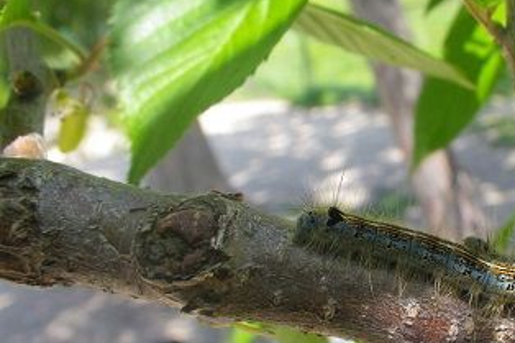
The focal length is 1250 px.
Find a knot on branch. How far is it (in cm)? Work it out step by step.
Position in the image: (187, 250)
Edges: (184, 309), (195, 197)
Apparent size = √((195 - 184)² + (309 - 197)²) = 113 px
True size ≈ 1.3 cm
Depth = focal length · true size / apparent size = 1250 · 1.3 / 113 = 14.4 cm
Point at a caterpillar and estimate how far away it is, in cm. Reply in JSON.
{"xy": [478, 263], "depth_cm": 18.7}
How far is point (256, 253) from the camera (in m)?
0.15
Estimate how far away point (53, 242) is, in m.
0.15
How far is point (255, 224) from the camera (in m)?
0.15
